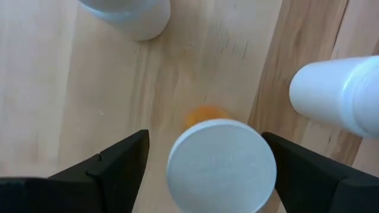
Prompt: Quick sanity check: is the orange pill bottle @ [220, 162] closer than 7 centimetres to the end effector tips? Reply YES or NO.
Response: YES

